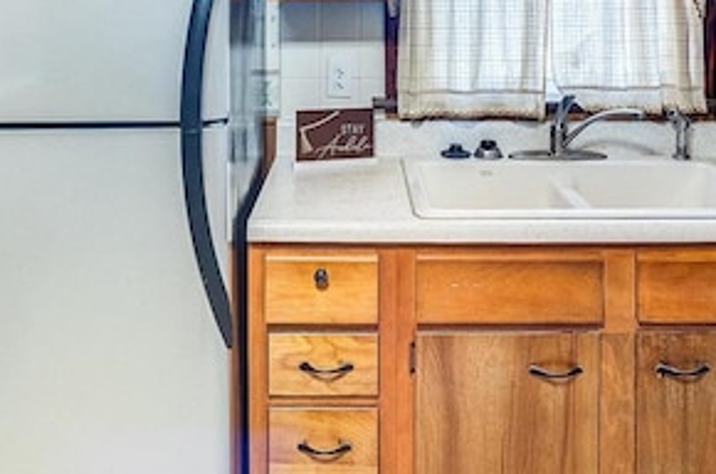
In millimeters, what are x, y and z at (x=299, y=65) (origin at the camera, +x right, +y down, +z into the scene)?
(-143, -423, 3419)

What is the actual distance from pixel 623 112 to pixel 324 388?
105 cm

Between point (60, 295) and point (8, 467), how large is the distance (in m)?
0.31

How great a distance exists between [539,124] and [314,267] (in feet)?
3.26

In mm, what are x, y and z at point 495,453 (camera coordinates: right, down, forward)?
(267, 421, 2701)

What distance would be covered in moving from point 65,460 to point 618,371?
3.48 ft

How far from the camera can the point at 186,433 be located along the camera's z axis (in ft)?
7.70

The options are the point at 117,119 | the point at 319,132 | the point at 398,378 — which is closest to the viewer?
the point at 117,119

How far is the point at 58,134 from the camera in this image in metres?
2.28

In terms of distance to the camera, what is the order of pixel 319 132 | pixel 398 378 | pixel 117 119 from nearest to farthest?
pixel 117 119
pixel 398 378
pixel 319 132

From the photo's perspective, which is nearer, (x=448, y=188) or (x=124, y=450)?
(x=124, y=450)

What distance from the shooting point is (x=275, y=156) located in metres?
3.41

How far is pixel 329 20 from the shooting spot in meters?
3.41

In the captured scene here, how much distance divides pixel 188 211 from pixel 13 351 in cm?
38

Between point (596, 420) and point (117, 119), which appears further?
point (596, 420)

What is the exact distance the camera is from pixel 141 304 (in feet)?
7.58

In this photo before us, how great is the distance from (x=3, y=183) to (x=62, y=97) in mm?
173

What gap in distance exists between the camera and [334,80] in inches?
135

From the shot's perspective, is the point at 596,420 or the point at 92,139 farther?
the point at 596,420

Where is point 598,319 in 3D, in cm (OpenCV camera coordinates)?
(46, 16, 267)

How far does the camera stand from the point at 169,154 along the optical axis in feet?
7.49

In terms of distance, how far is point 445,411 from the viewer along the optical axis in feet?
8.83

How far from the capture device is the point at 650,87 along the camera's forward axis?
3.38m
